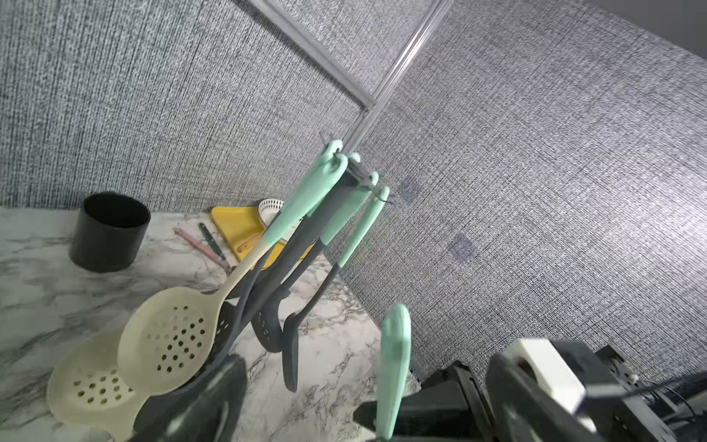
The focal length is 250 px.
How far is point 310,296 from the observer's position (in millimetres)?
661

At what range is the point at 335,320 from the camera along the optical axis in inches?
26.04

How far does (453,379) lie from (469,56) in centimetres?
78.6

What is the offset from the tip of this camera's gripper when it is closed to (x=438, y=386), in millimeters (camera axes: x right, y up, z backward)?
(53, -54, -76)

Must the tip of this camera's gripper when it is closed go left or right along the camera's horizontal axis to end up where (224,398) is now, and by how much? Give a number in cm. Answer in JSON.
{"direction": "left", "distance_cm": 4.9}

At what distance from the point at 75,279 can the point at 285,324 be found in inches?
12.98

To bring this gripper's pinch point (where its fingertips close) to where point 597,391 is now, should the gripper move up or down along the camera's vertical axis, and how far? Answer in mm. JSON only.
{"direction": "down", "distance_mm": 25}

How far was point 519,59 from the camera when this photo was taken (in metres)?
0.638

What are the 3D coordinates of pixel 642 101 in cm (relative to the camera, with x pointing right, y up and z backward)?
(61.2, 25.5, -53.9)

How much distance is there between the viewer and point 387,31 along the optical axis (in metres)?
0.672

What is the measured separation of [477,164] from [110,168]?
826 mm

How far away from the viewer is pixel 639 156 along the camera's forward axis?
0.542 meters

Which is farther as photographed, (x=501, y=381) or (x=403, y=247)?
(x=403, y=247)

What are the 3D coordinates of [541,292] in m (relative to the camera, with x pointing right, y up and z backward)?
(0.458, -0.159, -0.630)

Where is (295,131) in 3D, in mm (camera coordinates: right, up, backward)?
(-187, 250, -701)

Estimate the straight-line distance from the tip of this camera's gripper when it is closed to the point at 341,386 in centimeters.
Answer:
52.0

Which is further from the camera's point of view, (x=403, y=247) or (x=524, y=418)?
(x=403, y=247)

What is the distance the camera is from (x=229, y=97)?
52.4 centimetres

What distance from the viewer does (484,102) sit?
0.677 meters

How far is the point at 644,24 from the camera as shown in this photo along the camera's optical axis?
525 millimetres

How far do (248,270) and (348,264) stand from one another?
63.1 cm

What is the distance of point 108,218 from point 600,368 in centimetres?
61.6

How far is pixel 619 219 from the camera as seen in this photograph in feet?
1.836

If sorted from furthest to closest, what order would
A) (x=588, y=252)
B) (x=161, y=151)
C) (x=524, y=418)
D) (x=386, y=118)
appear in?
(x=386, y=118) > (x=588, y=252) > (x=161, y=151) > (x=524, y=418)

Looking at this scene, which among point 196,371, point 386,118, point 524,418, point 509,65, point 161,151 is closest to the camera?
point 524,418

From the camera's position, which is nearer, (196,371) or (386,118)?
(196,371)

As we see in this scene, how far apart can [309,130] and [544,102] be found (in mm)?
621
